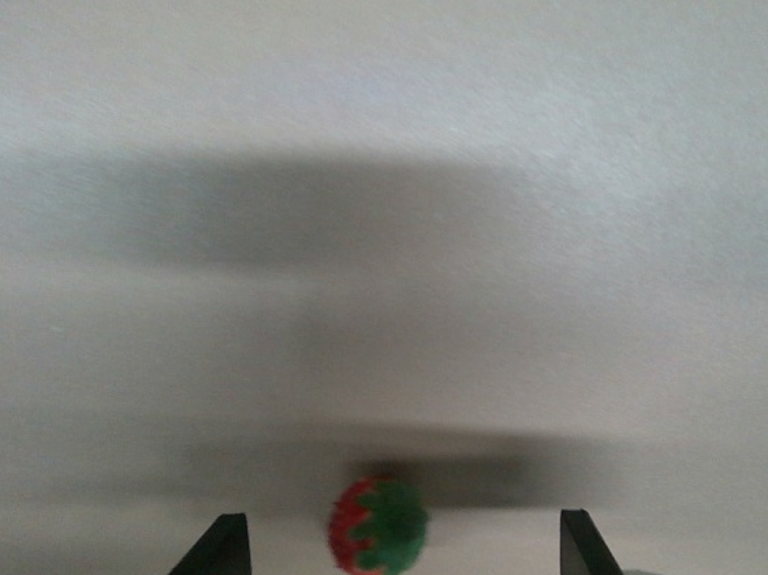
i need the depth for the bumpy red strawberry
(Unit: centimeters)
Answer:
16.0
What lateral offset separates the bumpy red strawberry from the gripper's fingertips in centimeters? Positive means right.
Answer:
-0.8
